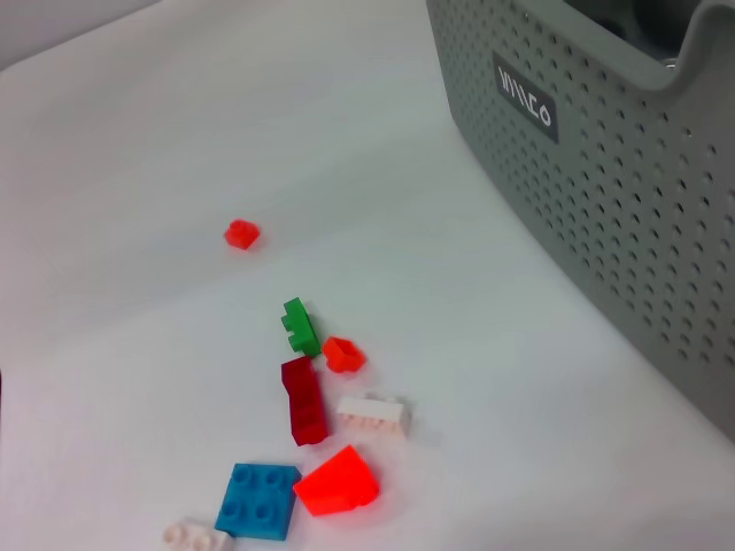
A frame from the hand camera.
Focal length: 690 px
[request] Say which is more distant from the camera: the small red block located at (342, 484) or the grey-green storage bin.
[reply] the small red block
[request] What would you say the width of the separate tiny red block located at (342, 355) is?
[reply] 0.9 in
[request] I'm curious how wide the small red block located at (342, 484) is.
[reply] 1.2 in
